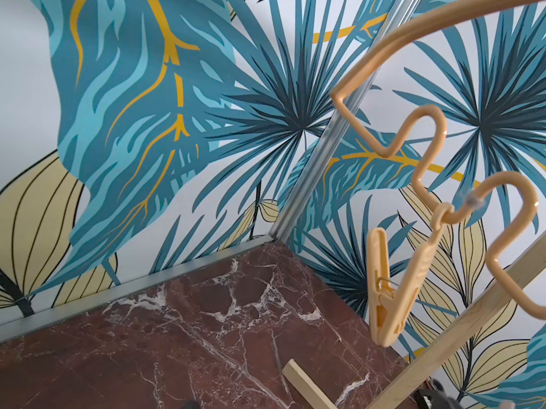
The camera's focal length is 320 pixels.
camera distance the point at (244, 404) minus the point at (91, 148) - 0.06 metres
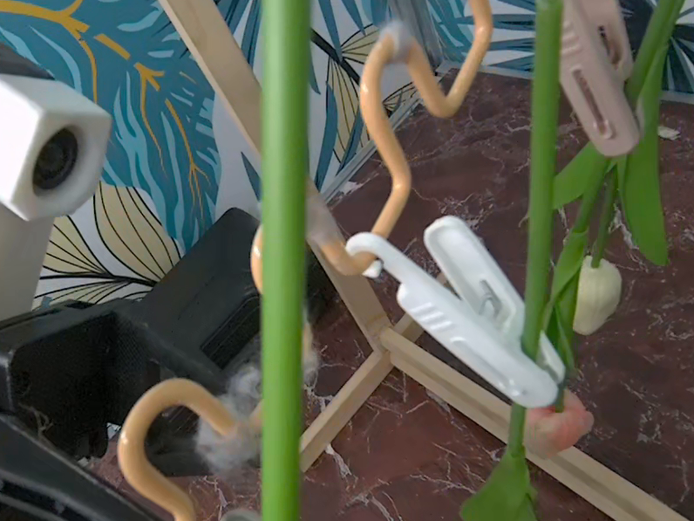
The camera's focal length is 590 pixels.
camera distance the point at (542, 493) minus the point at (241, 75) - 0.07 metres
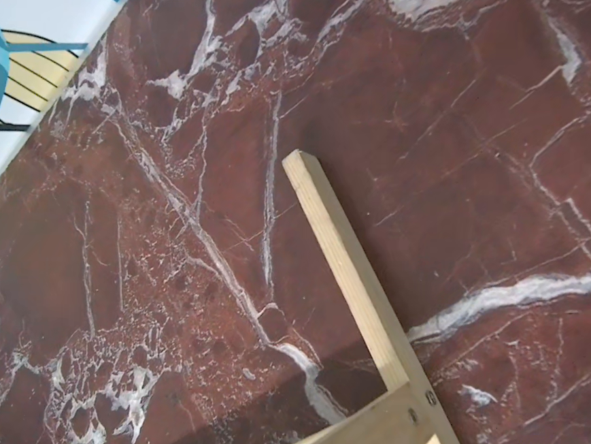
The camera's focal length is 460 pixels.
camera distance the point at (57, 307) minus the point at (379, 366) - 0.17 metres
